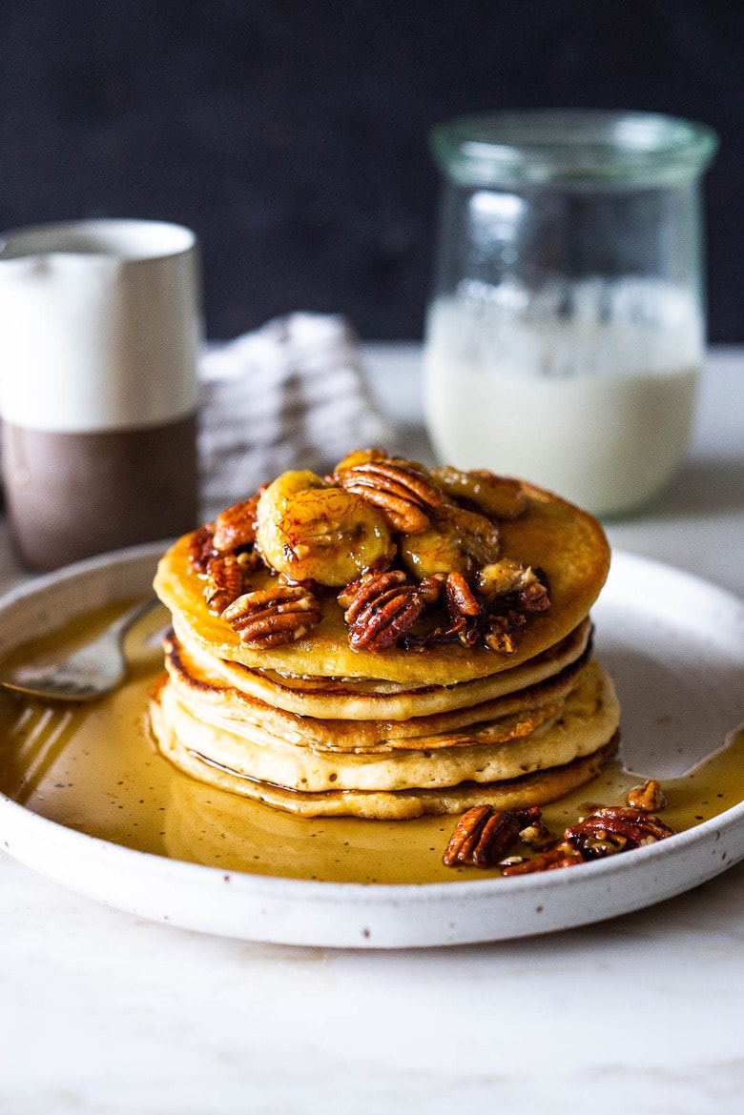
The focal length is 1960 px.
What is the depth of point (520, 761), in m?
0.496
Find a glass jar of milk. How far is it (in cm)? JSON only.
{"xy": [568, 301], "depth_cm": 73.3}
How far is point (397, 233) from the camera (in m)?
1.050
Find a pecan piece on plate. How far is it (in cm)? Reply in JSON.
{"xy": [614, 831], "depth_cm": 46.5}
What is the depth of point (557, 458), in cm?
71.8
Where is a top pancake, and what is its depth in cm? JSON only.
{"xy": [433, 664], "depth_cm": 47.4}
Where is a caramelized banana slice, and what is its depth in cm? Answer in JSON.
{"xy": [318, 530], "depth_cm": 48.9}
